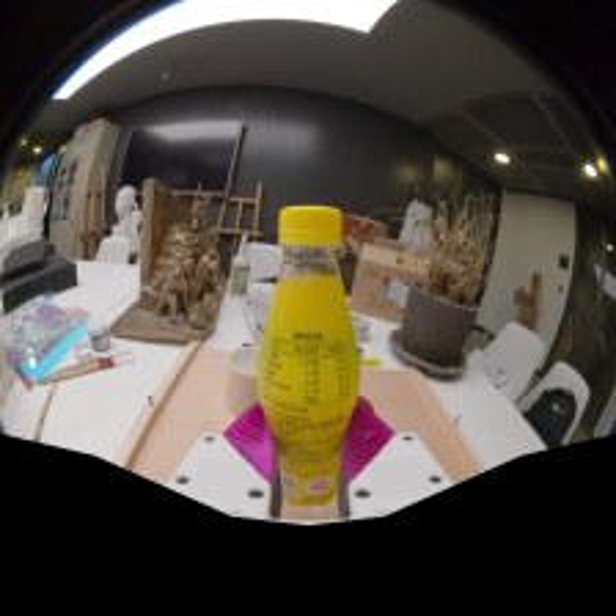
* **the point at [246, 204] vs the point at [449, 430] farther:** the point at [246, 204]
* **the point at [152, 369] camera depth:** 40 cm
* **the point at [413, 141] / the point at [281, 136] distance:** 165 cm
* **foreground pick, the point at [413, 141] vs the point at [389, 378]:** the point at [389, 378]
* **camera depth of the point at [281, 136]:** 209 cm
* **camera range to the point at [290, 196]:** 234 cm
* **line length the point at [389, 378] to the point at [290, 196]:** 227 cm
